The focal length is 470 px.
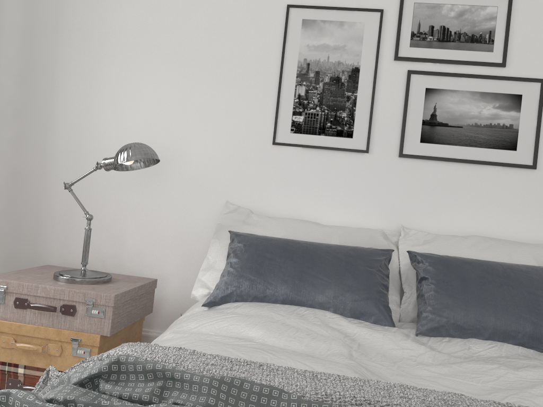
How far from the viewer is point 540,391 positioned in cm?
137

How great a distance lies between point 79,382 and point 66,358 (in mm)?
1198

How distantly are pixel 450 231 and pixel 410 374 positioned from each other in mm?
1216

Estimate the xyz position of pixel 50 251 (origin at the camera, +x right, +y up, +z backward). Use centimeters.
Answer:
(-135, -29, -287)

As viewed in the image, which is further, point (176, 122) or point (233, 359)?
point (176, 122)

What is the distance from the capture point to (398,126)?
2.62 m

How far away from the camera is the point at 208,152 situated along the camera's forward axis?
9.04 feet

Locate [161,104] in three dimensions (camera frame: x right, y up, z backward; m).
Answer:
(-0.65, 0.59, -2.80)

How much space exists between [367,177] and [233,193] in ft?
2.52

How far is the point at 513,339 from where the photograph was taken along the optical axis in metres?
1.87

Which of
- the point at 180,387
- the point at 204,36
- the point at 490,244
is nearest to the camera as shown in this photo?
the point at 180,387

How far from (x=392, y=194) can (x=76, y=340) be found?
1753mm

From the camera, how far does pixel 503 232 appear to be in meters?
2.54

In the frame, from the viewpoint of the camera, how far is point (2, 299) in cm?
212

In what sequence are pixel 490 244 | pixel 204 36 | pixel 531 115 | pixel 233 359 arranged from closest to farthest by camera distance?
pixel 233 359, pixel 490 244, pixel 531 115, pixel 204 36

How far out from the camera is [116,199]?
9.25 feet

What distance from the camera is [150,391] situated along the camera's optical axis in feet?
3.31

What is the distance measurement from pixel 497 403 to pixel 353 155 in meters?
1.64

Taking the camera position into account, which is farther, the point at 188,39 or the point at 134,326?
the point at 188,39

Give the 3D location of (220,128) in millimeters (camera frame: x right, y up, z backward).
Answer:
(-299, 439, -2748)

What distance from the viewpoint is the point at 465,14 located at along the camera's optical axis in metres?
2.58

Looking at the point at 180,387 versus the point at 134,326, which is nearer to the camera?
the point at 180,387

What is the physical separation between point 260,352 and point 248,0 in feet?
6.85
